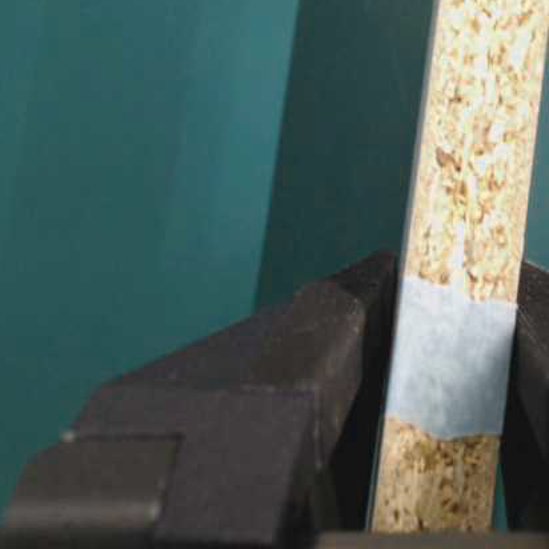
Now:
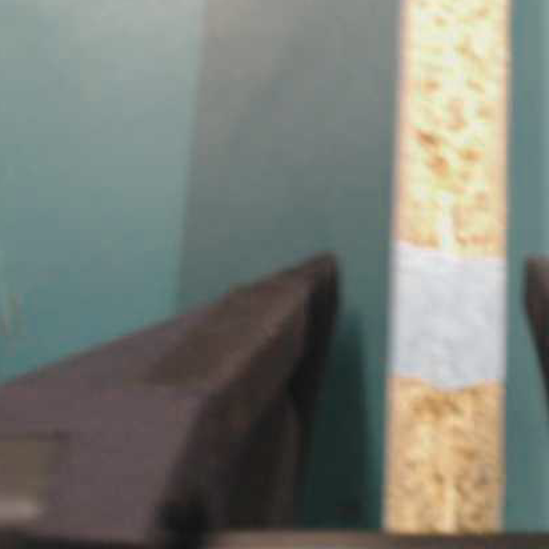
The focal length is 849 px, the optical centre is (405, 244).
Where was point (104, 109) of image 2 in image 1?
out of view
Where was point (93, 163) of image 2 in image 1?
out of view
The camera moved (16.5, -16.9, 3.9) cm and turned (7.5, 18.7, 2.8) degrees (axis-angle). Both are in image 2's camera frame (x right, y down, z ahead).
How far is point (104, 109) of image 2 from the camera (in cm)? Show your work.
In image 1: out of view, so can't triangulate
Depth by eye ≈ 19.5 cm
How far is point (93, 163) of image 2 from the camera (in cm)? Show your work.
In image 1: out of view, so can't triangulate
Depth by eye ≈ 19.2 cm
